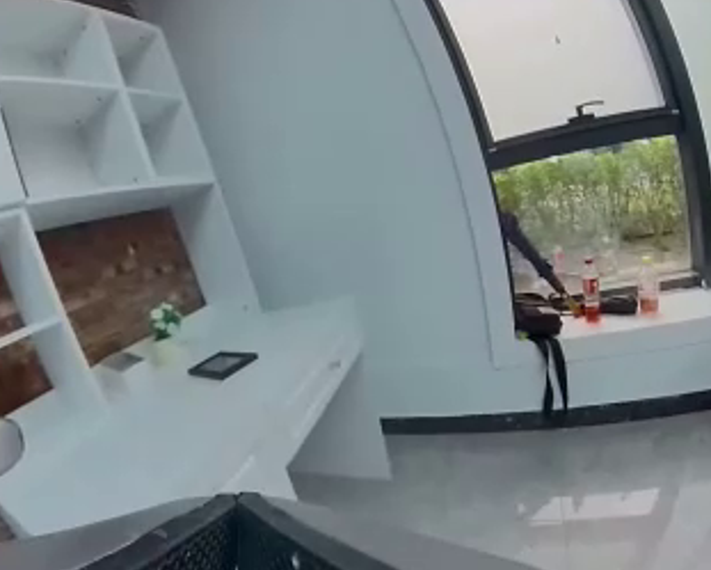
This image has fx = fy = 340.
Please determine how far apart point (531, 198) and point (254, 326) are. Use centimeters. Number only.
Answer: 120.5
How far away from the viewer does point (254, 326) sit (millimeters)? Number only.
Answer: 1069
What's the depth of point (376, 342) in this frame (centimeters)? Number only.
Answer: 143.4
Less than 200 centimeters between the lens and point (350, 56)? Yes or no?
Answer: yes
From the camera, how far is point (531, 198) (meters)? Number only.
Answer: 1.437
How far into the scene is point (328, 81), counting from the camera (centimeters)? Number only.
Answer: 121.3
